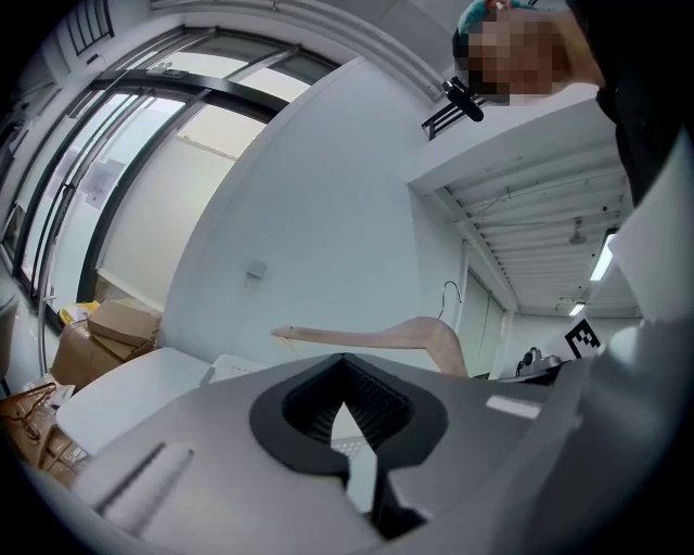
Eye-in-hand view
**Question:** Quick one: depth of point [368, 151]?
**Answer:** roughly 114.4 centimeters

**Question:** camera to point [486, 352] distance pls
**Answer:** roughly 274.8 centimeters

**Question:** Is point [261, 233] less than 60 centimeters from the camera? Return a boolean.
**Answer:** false

